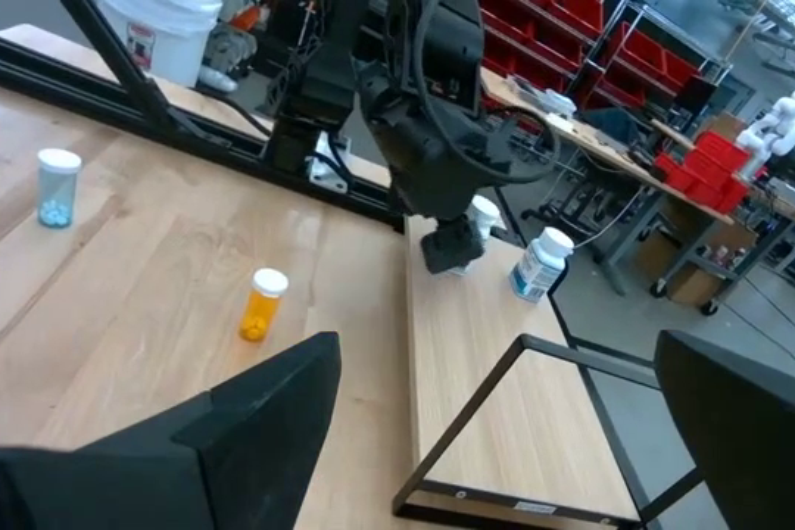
Question: Pretend the robot grabs the white cap at pixel column 61, row 162 and brings it to the small orange bottle at pixel column 270, row 281. Does the gripper carry it left or right in the frame?
Answer: right

Question: Relative to the photo, should the small orange bottle at pixel column 270, row 281 be pushed down or up so it arrives at the white cap at pixel column 61, row 162?
Answer: up

